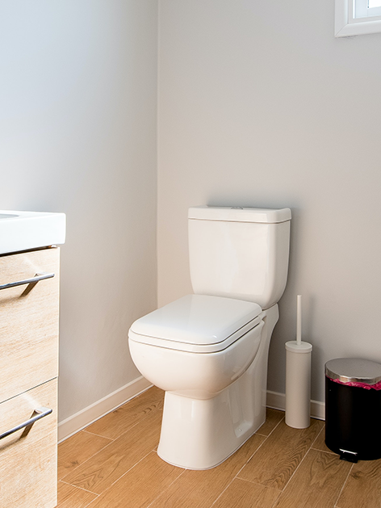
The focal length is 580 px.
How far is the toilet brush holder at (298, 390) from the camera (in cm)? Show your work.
Edges: (299, 341), (298, 428)
Physical size ≈ 34.6 cm
Apparent size = √((299 − 298)² + (428 − 341)²) = 87 px
Distance from the camera = focal length × physical size / apparent size = 580 × 34.6 / 87 = 230.7 cm
